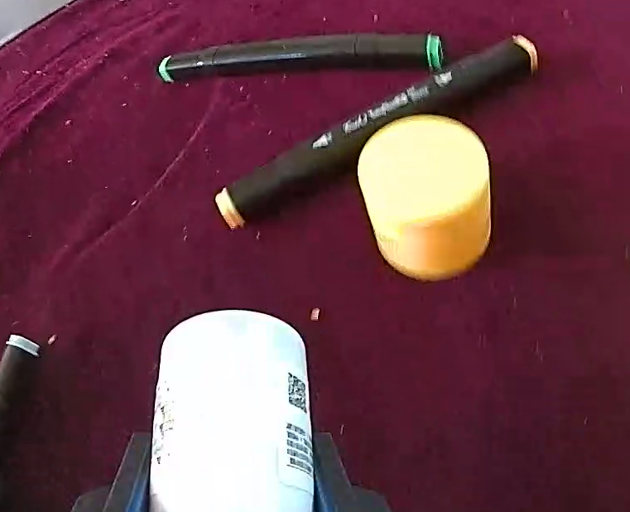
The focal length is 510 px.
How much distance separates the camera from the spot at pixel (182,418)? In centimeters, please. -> 8.9 cm
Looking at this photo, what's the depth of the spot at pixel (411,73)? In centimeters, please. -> 21.0 cm
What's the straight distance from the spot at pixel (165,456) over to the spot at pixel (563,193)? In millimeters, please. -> 148 mm
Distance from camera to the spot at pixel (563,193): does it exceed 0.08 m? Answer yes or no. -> Yes
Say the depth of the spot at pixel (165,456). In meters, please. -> 0.088 m
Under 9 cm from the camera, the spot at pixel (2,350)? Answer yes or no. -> No
